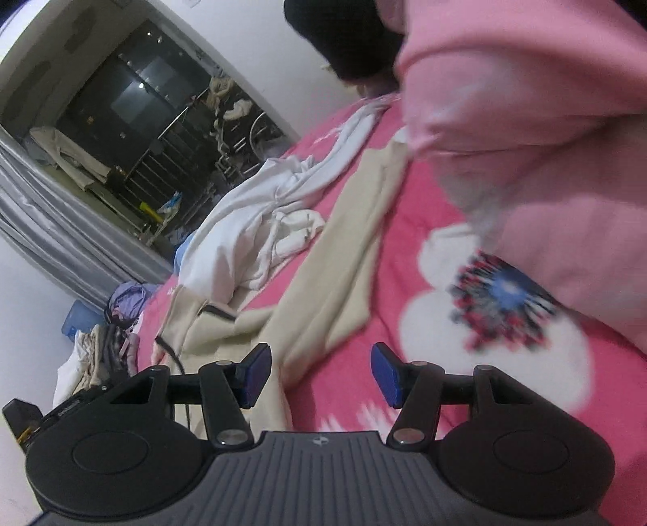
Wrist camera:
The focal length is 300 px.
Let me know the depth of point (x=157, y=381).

I'd say 7.5 centimeters.

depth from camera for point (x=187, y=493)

I'd say 3.6 centimeters.

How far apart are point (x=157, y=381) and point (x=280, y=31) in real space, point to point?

181.4 centimeters or so.

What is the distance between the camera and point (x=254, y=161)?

Somewhere near 212.3 centimeters.

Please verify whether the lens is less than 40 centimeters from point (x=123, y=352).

no

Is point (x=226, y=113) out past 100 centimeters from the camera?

yes

